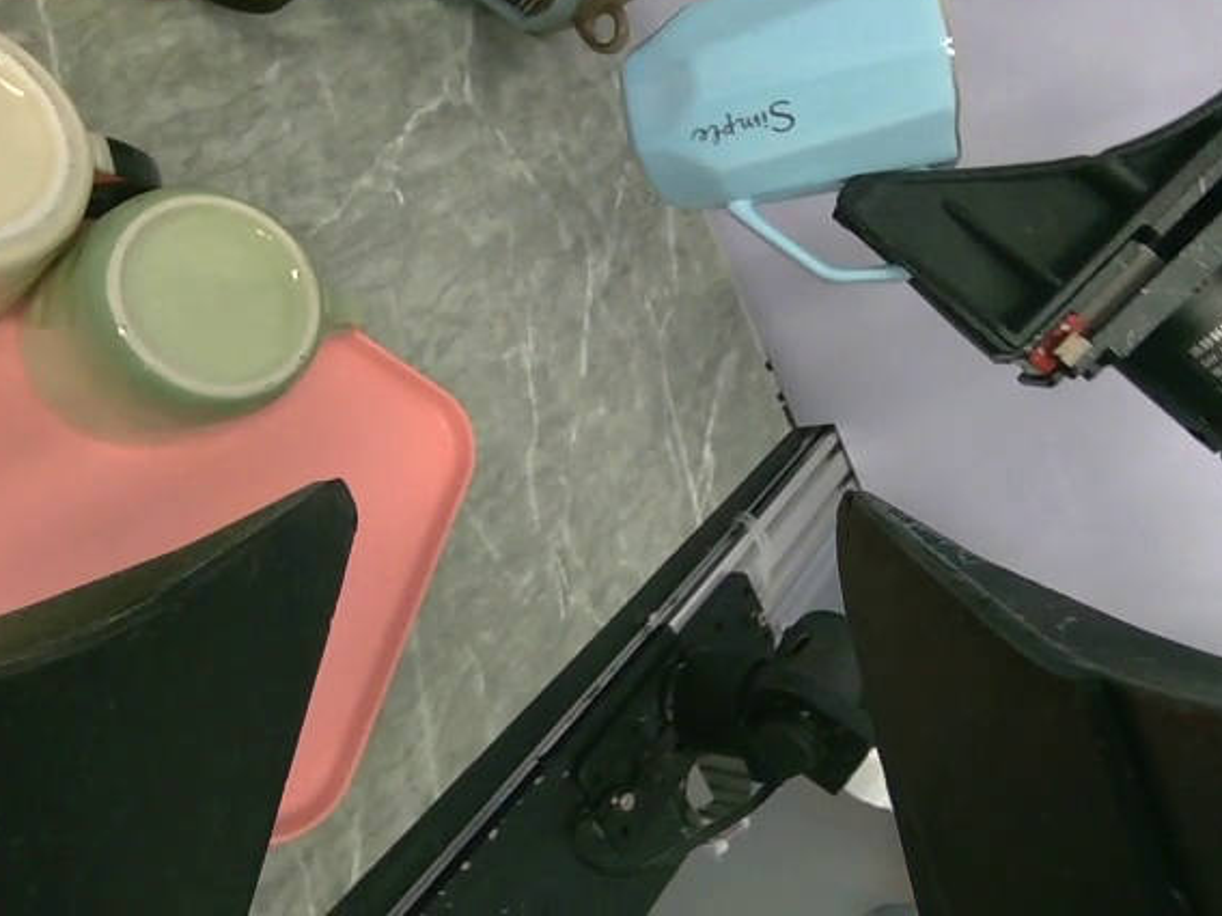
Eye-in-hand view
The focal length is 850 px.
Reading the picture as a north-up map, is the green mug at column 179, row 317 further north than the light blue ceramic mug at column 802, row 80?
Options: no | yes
no

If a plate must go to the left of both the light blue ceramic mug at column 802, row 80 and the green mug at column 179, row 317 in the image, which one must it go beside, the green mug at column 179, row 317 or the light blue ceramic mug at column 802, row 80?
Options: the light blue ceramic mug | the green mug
the green mug

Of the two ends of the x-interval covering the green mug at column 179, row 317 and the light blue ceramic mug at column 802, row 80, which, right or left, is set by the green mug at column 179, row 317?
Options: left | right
left

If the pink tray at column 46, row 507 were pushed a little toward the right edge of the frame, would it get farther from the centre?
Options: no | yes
no

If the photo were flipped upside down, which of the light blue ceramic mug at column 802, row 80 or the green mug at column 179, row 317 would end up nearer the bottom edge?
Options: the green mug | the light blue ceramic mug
the light blue ceramic mug

